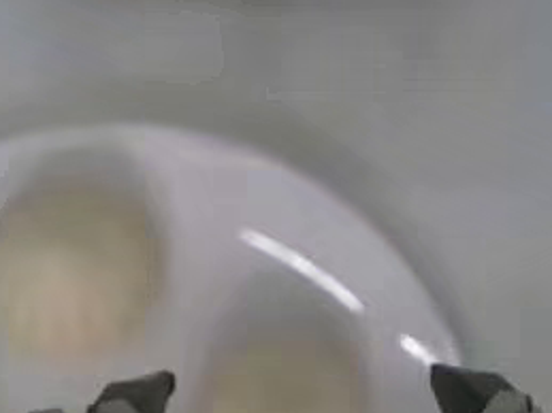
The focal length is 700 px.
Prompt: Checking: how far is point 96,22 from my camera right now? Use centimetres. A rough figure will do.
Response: Estimated at 39 cm.

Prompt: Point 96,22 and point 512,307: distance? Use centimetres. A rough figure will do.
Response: My estimate is 27 cm.

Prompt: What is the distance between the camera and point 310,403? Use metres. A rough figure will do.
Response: Estimated at 0.32 m.

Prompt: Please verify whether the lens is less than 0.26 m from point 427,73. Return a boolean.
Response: false

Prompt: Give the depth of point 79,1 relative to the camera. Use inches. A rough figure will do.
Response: 16 in from the camera.

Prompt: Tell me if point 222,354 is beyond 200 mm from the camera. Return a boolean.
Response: true

